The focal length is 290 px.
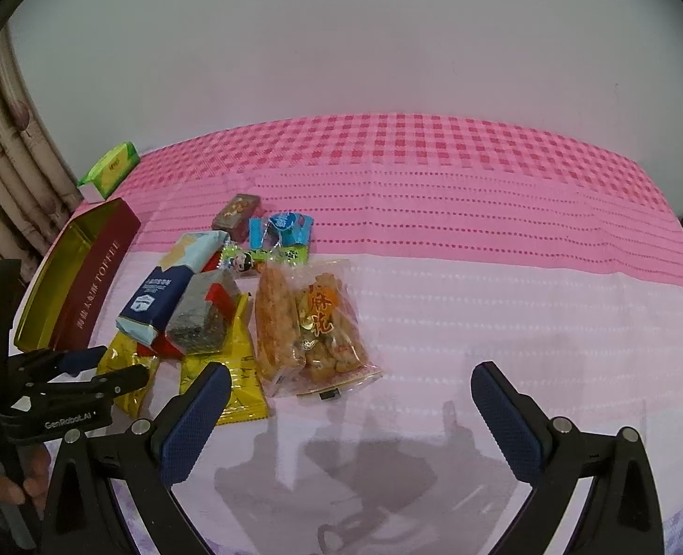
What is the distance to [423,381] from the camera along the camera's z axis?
0.542 feet

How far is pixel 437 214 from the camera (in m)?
0.244

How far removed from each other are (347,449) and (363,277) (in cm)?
12.3

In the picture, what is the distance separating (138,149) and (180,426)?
2.385 ft

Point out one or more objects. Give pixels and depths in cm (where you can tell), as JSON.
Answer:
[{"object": "blue wrapper", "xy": [282, 228], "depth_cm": 23.1}, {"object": "small brown box", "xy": [238, 211], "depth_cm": 25.4}, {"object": "curtain", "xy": [11, 151]}]

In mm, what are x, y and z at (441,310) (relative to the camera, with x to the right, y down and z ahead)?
(70, 23, 191)

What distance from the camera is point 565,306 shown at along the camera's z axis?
172 millimetres

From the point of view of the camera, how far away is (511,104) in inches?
12.11

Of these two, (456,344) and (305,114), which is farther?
(305,114)

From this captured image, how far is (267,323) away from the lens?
0.549ft

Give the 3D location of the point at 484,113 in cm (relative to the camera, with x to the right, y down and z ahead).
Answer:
(20.7, -24.2, 33.5)

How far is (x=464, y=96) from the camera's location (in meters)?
0.325

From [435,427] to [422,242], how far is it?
14.3 cm

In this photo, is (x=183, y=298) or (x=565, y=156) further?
(x=565, y=156)

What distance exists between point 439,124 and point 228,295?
0.343 metres

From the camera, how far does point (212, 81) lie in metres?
0.375

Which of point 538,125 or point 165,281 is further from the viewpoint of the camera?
point 538,125

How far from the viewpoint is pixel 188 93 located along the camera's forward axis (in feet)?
1.297
